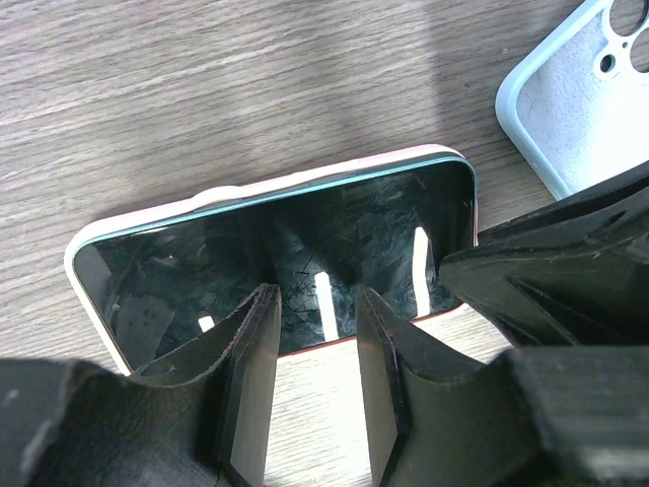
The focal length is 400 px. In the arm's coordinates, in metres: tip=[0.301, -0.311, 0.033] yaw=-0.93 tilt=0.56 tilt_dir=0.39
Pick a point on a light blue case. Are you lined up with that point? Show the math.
Light blue case: pixel (573, 103)
Where the gripper would land: (313, 285)
Gap right in the picture ≈ 0.102 m
Gap up in the picture ≈ 0.068 m
Picture right, in the arm's axes = (cos(yaw), sin(yaw)) = (cos(-0.93), sin(-0.93)) = (0.598, -0.802)
Picture up, in the arm's axes = (-sin(yaw), cos(yaw)) = (0.802, 0.598)
Move = gap right × picture right + gap up × picture up = 0.102 × (0.598, -0.802) + 0.068 × (0.802, 0.598) = (0.116, -0.041) m
Target = tip + move = (0.301, -0.311) + (0.116, -0.041) = (0.417, -0.352) m
Distance to move = √(0.116² + (-0.041)²) = 0.123 m
Lined up (within 0.02 m)? 0.123 ≥ 0.02, so no
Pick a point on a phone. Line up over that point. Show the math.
Phone: pixel (158, 273)
Where the gripper would land: (313, 285)
Gap right in the picture ≈ -0.057 m
Gap up in the picture ≈ 0.009 m
Picture right, in the arm's axes = (cos(yaw), sin(yaw)) = (cos(-0.93), sin(-0.93)) = (0.598, -0.802)
Picture up, in the arm's axes = (-sin(yaw), cos(yaw)) = (0.802, 0.598)
Move = gap right × picture right + gap up × picture up = -0.057 × (0.598, -0.802) + 0.009 × (0.802, 0.598) = (-0.027, 0.051) m
Target = tip + move = (0.301, -0.311) + (-0.027, 0.051) = (0.274, -0.260) m
Distance to move = √((-0.027)² + 0.051²) = 0.058 m
Lined up before the move (within 0.02 m)? 0.058 ≥ 0.02, so no
